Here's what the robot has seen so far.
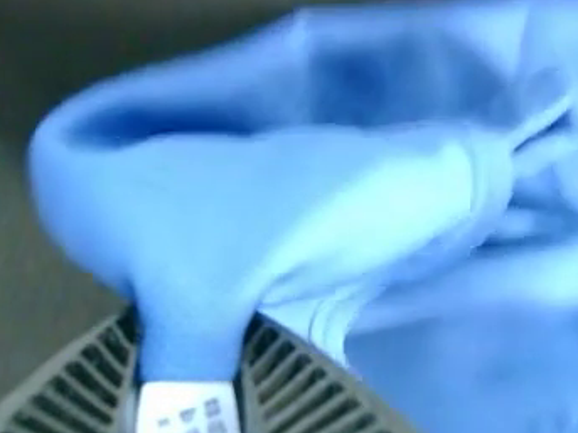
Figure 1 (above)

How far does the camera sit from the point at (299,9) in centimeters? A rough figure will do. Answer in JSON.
{"answer_cm": 25}

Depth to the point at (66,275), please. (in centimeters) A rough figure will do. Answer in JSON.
{"answer_cm": 25}

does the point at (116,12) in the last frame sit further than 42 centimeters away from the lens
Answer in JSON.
{"answer": false}

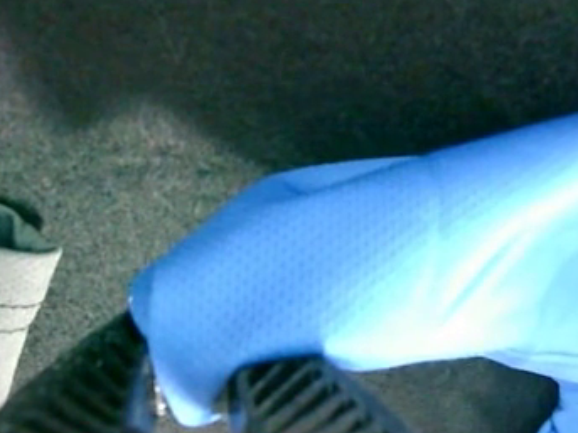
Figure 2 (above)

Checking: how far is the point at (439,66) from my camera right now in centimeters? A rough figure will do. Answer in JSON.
{"answer_cm": 15}

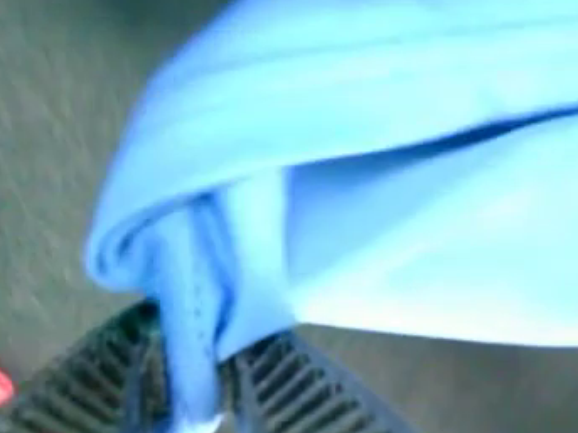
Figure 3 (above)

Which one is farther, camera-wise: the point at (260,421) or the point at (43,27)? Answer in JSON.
{"answer": "point at (43,27)"}

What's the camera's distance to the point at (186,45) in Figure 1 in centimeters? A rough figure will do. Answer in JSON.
{"answer_cm": 25}

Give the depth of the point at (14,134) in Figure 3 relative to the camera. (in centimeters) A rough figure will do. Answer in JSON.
{"answer_cm": 22}

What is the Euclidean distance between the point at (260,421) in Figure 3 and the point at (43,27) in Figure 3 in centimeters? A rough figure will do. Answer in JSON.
{"answer_cm": 15}

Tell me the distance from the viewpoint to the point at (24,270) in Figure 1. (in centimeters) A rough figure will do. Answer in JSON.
{"answer_cm": 25}

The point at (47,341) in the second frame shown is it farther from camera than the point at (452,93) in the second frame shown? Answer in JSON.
{"answer": true}

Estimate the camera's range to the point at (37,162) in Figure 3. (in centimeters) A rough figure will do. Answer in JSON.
{"answer_cm": 22}

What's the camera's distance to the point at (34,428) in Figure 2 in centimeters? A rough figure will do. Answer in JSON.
{"answer_cm": 9}

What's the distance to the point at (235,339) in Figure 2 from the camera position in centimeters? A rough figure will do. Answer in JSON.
{"answer_cm": 11}

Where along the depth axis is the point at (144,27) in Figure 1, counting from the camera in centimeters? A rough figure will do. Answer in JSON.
{"answer_cm": 25}

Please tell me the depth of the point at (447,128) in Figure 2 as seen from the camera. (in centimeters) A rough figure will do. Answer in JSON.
{"answer_cm": 16}

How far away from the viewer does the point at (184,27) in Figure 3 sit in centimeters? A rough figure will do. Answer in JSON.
{"answer_cm": 21}

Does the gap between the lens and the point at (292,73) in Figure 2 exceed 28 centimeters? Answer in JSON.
{"answer": false}

